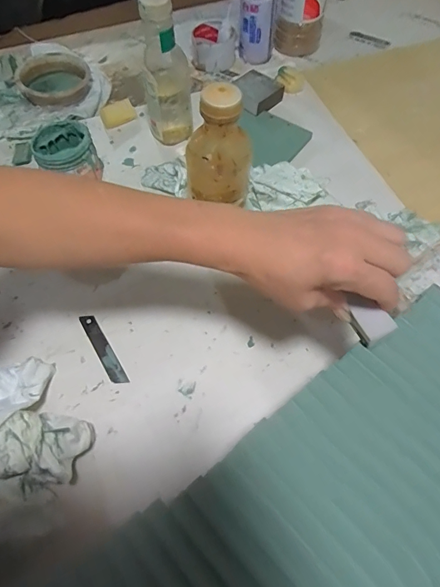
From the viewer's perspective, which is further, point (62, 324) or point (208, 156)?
point (62, 324)

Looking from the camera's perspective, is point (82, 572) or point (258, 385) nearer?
point (82, 572)

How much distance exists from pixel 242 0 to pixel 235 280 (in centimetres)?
51.8

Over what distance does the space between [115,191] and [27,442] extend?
23.2 centimetres

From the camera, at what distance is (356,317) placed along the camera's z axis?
0.32 meters

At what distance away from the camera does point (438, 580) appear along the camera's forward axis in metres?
0.27

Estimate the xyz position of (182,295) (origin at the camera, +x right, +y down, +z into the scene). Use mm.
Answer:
(-48, 2, 492)

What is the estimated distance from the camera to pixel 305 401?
31.1 centimetres

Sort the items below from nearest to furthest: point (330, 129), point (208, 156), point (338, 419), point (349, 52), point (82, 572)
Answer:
point (82, 572), point (338, 419), point (208, 156), point (330, 129), point (349, 52)

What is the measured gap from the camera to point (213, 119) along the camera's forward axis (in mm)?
363

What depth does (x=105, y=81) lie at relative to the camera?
0.72 meters

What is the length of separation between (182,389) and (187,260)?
19.9cm

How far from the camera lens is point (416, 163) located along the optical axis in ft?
1.97

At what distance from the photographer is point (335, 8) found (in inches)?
34.20

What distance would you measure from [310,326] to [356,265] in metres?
0.22

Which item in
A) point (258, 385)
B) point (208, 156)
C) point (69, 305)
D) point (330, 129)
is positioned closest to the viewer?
point (208, 156)

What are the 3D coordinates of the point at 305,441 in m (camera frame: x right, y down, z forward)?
(0.061, 0.106, 0.297)

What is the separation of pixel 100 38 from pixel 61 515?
0.89 metres

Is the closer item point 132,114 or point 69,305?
point 69,305

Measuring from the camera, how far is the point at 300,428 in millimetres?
301

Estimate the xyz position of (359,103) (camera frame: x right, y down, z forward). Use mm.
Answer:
(233, -319, 655)

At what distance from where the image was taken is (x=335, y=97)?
65.8cm

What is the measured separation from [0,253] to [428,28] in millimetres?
929
